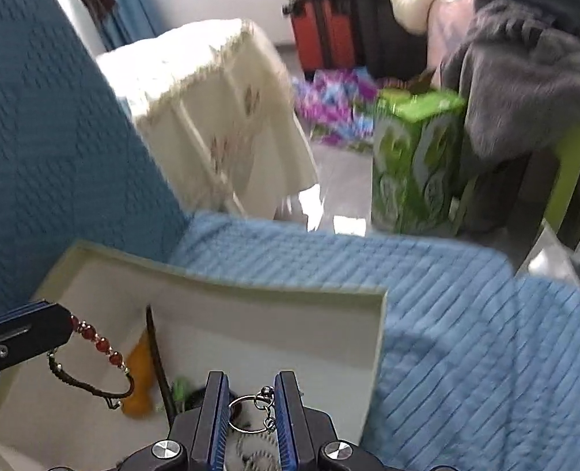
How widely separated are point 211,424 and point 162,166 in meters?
0.384

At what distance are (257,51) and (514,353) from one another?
631 mm

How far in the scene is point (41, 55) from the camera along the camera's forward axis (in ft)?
0.705

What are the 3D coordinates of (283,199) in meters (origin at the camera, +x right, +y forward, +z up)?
(-0.014, 0.827, 0.084)

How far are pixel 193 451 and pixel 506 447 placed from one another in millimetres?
233

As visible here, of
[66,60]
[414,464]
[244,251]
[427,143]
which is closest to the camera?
[414,464]

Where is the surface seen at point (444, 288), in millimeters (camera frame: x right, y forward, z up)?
(136, 286, -42)

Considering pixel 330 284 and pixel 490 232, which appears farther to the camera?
pixel 490 232

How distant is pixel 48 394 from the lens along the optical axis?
0.712 feet

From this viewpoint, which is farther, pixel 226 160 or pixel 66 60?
pixel 226 160

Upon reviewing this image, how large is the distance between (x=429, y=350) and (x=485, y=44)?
23.24 inches

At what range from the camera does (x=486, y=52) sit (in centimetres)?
51.8

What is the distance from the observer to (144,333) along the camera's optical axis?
0.936ft

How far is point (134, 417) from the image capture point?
9.59 inches

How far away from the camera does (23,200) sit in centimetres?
22.1

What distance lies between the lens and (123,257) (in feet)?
0.761

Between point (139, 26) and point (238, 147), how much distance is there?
1978 mm

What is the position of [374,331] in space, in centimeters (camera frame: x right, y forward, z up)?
(4.6, 18.2, -5.0)

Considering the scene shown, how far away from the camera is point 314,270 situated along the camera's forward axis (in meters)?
0.326

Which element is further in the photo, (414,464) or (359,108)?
(359,108)

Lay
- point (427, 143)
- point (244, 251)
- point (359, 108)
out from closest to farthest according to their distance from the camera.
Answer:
1. point (244, 251)
2. point (427, 143)
3. point (359, 108)

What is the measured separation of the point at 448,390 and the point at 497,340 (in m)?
0.063

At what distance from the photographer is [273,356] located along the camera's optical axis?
0.869 ft
